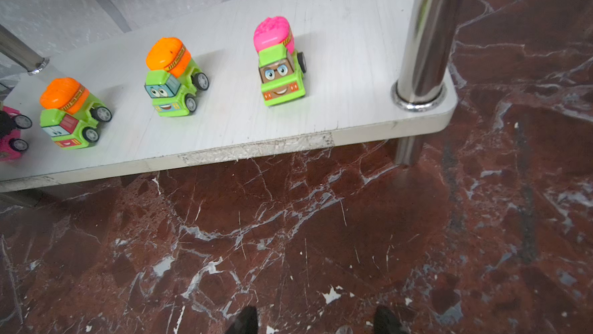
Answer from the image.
<question>In this photo, which edge of the pink-topped toy truck located at [281, 61] faces toward the orange-topped lime truck located at [74, 111]: left or right?</question>
<answer>left</answer>
<question>If you packed items into a bag while scanning the picture left to right, would the orange-topped lime truck located at [74, 111] go in after the pink-topped toy truck located at [281, 61]?</question>
<answer>no</answer>
